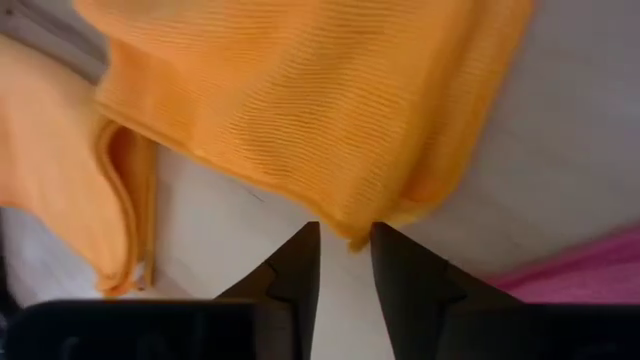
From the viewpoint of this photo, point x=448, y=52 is 9.7 cm away.
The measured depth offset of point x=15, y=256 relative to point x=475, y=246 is 26.6 cm.
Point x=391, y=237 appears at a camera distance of 9.1 cm.
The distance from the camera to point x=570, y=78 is 9.2 cm.
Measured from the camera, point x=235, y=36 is 11.9 cm away.
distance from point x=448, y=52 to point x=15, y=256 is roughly 51.1 cm
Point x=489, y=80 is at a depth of 9.8 cm.
